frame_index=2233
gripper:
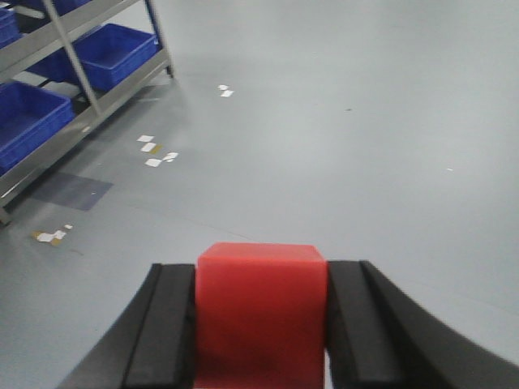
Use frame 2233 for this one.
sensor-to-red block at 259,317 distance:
0.1m
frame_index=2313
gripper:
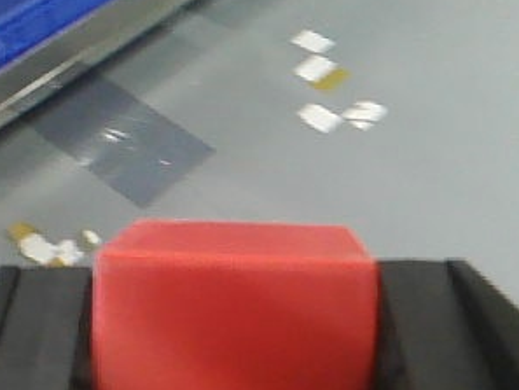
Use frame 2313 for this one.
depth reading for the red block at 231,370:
0.1m
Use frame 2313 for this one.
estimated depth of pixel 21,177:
1.5m
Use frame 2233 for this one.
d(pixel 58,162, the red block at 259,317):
2.0m
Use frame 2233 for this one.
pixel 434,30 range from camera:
2.2m
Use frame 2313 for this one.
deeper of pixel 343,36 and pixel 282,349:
Pixel 343,36
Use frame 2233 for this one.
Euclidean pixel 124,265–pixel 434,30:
2.0m
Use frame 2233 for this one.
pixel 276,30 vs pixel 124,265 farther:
Pixel 276,30
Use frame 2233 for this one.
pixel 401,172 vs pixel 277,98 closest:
Pixel 401,172
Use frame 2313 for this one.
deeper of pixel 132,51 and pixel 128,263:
Pixel 132,51
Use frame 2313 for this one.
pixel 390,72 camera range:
1.5m
